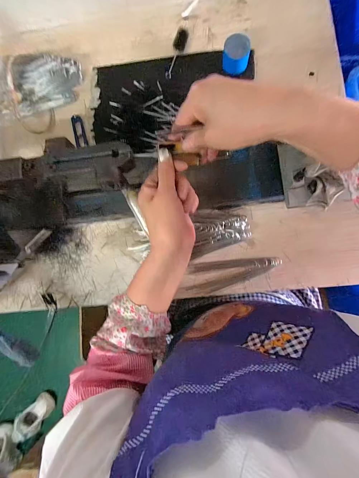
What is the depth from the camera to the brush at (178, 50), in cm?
45.2
